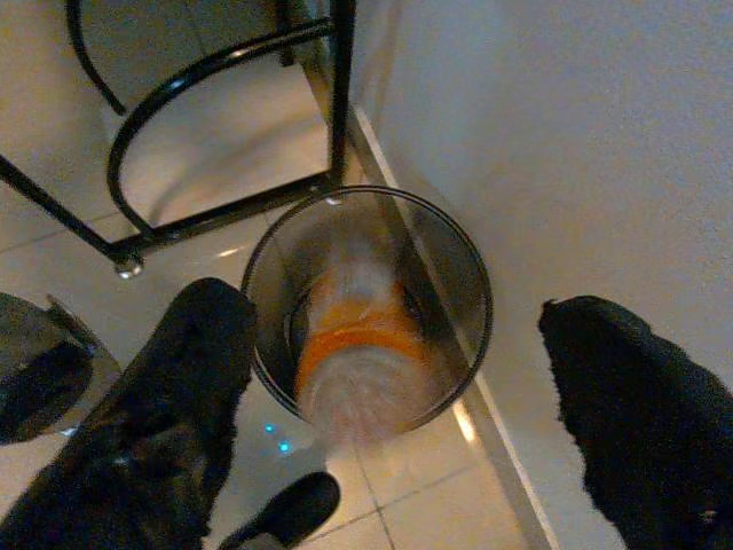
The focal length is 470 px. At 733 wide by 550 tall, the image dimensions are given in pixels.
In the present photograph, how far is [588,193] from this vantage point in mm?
335

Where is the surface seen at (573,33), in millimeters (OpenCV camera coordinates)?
(133, -152, 298)

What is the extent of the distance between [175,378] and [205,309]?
16 mm

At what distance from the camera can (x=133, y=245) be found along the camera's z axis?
0.696 m

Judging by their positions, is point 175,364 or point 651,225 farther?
point 651,225

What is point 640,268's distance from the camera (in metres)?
0.308

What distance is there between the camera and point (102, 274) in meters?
0.715

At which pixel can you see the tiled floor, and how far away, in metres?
[435,505], 0.674 metres

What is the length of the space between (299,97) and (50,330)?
23.04 inches

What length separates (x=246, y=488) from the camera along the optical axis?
26.28 inches

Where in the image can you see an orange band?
(347, 342)

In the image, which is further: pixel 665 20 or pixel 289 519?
pixel 289 519

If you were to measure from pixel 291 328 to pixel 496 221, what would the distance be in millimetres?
349

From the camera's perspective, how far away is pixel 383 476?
676mm

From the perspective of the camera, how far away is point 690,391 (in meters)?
0.063

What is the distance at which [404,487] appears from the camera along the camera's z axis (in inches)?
26.58

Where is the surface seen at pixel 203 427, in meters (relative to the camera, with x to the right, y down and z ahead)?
(-0.024, 0.023, 0.067)

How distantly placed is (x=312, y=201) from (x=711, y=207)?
1.432 ft

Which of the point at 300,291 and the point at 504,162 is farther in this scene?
the point at 300,291
